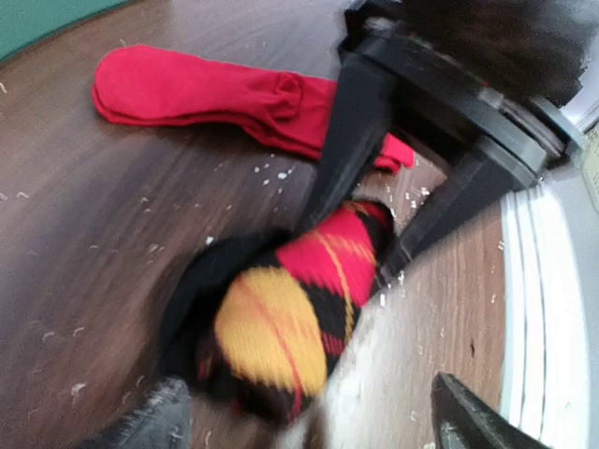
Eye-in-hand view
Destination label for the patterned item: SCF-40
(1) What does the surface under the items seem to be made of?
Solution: Dark brown wood
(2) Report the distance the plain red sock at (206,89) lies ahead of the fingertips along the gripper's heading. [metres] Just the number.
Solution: 0.144
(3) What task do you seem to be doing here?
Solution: Picking up socks
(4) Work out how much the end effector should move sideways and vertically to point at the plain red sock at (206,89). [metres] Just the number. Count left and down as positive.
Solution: (0.070, -0.095)
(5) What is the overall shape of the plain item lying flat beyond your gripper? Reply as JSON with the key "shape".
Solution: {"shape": "long and narrow with a rounded end"}
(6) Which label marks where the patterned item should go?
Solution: The patterned item should go to SCF-40.
